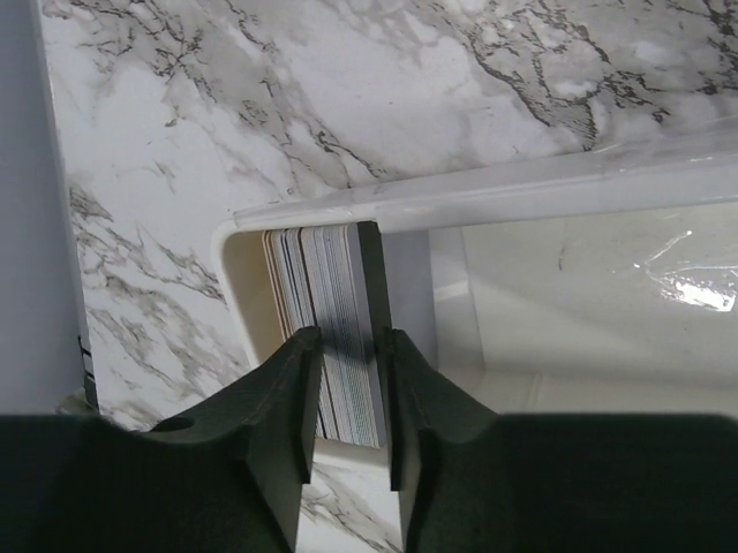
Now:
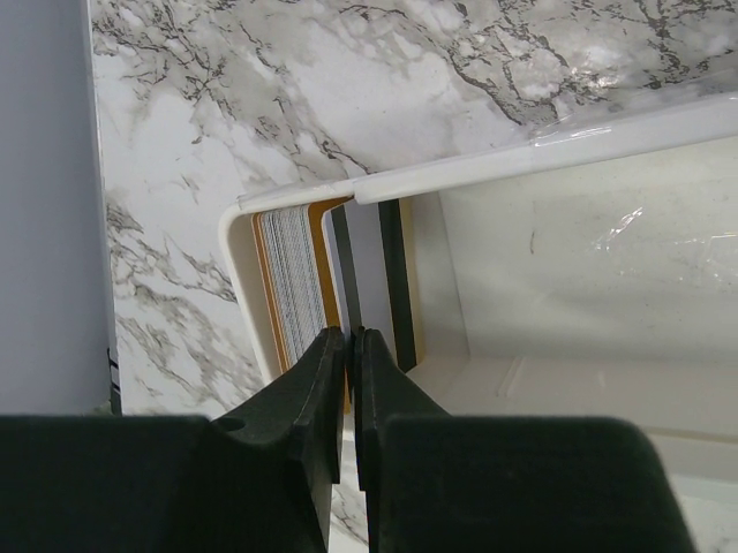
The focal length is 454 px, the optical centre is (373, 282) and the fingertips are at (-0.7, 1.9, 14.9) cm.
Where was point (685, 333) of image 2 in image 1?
[725, 360]
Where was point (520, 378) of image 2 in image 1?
[543, 395]
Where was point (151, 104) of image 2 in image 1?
[115, 78]
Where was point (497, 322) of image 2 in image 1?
[517, 339]
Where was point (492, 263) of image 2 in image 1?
[515, 278]
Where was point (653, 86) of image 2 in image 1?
[707, 91]
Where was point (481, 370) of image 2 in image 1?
[499, 384]
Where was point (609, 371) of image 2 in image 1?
[637, 393]
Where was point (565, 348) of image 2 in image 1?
[591, 368]
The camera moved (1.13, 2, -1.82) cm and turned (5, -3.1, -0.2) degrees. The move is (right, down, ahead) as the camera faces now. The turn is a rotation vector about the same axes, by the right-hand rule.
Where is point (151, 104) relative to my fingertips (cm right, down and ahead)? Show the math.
Same point in image 1: (115, 78)
Lens distortion: small
With the camera's turn undone = (115, 78) rotated by (-5, 3.1, 0.2) degrees = (155, 128)
Parallax in y = 128 - 104 = 24 px
Pixels from centre = 128 - 282 = -154 px
Depth = (focal length * move down - pixels from centre * move ahead) / parallax = (454 * 2 - (-154) * (-1.82)) / 24 = (908 - 280.28) / 24 = 627.72 / 24 = 26.2 cm
Right of the camera: about -12.9 cm
Down from the camera: about -10.4 cm
Offset = (right, down, depth) - fingertips = (-12.9, -10.4, 26.2) - (-0.7, 1.9, 14.9) = (-12.2, -12.3, 11.3) cm
Between the fingers? no
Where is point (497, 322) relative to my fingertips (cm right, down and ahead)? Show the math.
Same point in image 1: (517, 339)
Lens distortion: small
With the camera's turn undone = (517, 339) rotated by (-5, 3.1, 0.2) degrees = (547, 382)
Parallax in y = 382 - 322 = 60 px
Pixels from centre = 382 - 282 = 100 px
Depth = (focal length * move down - pixels from centre * move ahead) / parallax = (454 * 2 - 100 * (-1.82)) / 60 = (908 - (-182)) / 60 = 1090 / 60 = 18.2 cm
Right of the camera = (x - centre x) * depth / focal length = (497 - 373) * 18.2 / 454 = 5.0 cm
Down from the camera = (y - centre y) * depth / focal length = (322 - 282) * 18.2 / 454 = 1.6 cm
Offset = (right, down, depth) - fingertips = (5.0, 1.6, 18.2) - (-0.7, 1.9, 14.9) = (5.7, -0.3, 3.3) cm
Between the fingers? no
